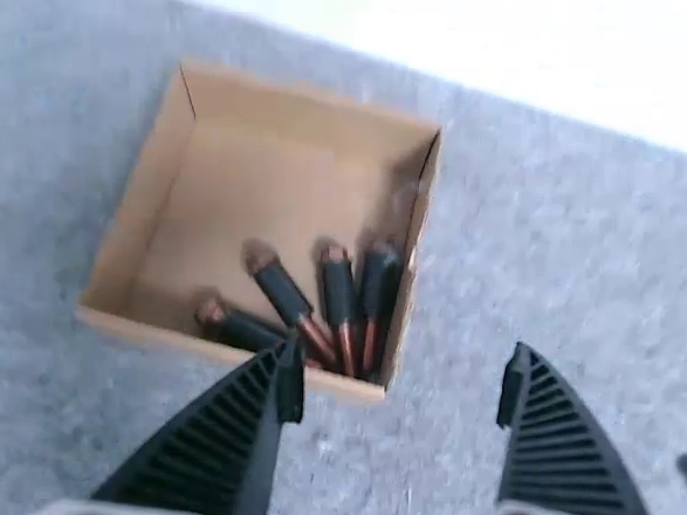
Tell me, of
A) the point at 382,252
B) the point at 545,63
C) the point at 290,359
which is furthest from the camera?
the point at 545,63

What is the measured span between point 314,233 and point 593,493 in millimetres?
248

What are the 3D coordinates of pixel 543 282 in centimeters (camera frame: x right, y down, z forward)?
(12.0, 1.5, 31.6)

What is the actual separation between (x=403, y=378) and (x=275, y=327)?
0.08 m

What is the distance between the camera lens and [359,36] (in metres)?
0.36

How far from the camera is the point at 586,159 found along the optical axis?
0.34 metres

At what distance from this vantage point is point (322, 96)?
29.1cm

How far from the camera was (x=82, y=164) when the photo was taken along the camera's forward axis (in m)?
0.33

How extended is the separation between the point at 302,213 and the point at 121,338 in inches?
4.90

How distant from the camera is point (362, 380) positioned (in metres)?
0.28

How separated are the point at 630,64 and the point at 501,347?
18.3 centimetres

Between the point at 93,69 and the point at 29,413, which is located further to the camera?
the point at 93,69

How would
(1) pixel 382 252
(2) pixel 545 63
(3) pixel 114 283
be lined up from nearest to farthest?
(3) pixel 114 283, (1) pixel 382 252, (2) pixel 545 63

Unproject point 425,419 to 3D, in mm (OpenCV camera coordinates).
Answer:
(45, 88, 288)

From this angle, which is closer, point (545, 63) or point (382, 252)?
point (382, 252)

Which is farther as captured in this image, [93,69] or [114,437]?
[93,69]

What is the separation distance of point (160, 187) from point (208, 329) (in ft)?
0.28

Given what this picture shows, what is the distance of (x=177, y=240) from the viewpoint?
31.1cm

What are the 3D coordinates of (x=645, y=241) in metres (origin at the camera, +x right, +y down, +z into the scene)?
(0.188, -0.010, 0.328)

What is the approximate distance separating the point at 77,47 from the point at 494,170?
285mm

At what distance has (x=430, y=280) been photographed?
0.31 m

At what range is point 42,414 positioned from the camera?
28.0 cm

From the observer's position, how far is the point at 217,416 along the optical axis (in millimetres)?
98
